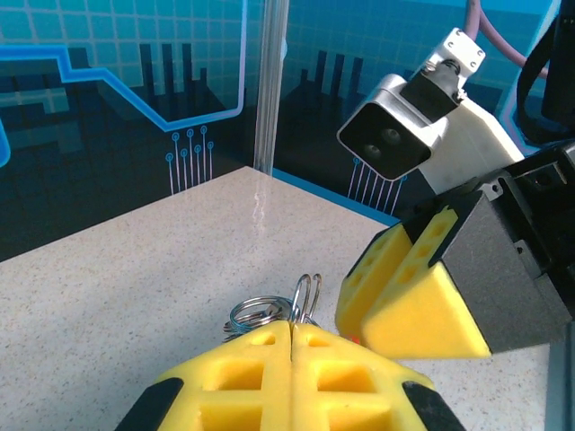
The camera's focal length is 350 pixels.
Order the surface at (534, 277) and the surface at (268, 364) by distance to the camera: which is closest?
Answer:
The surface at (268, 364).
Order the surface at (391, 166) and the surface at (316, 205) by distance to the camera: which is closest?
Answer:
The surface at (391, 166).
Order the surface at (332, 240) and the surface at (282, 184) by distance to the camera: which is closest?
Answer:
The surface at (332, 240).
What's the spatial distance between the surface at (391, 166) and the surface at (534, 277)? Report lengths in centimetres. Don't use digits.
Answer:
Eight centimetres.
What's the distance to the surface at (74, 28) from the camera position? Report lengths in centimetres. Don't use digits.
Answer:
Forty-nine centimetres.
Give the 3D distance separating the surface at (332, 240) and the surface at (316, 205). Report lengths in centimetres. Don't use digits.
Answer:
Thirteen centimetres.
